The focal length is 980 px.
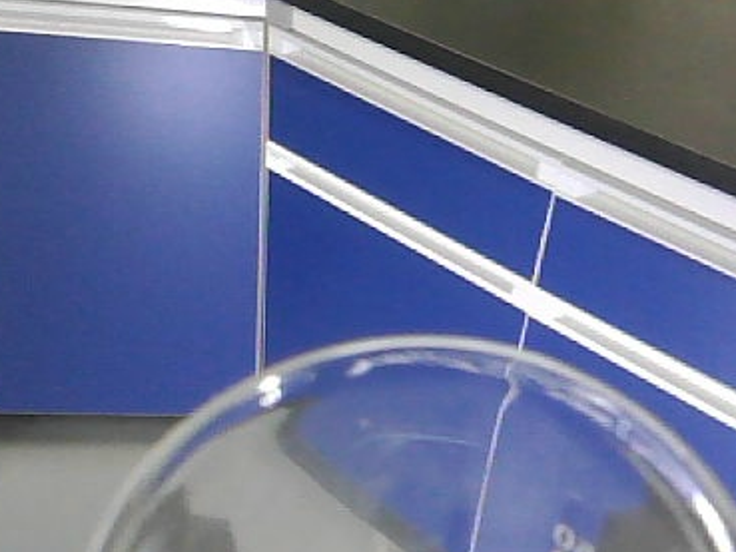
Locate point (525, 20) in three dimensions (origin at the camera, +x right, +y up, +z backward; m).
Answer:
(0.162, 0.261, -1.019)

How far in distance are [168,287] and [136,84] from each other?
0.957 ft

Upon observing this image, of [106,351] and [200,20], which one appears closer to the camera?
[200,20]

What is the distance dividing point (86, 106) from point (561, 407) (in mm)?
1137

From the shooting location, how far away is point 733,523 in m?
0.10

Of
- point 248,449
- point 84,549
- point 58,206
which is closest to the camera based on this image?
point 248,449

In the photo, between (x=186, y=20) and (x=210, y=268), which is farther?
(x=210, y=268)

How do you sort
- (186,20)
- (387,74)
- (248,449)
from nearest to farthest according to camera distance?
(248,449) < (387,74) < (186,20)

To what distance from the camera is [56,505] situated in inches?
56.93

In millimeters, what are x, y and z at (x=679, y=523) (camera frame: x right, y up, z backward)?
(32, -26, -100)

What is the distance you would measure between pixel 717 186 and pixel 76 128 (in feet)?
2.44

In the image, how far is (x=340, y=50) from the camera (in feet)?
3.44

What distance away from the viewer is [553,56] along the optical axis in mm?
951

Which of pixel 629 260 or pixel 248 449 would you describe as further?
pixel 629 260

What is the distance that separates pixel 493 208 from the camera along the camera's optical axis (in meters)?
1.00

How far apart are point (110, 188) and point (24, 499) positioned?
51.4cm

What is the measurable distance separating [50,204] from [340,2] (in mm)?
469

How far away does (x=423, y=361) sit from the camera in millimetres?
116

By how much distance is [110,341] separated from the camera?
1.38m

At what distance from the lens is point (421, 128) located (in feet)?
3.35

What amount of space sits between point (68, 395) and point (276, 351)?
314 millimetres

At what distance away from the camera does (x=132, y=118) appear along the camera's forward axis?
1184 millimetres

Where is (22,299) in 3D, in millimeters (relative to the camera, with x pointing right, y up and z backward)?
(-454, -33, -1334)
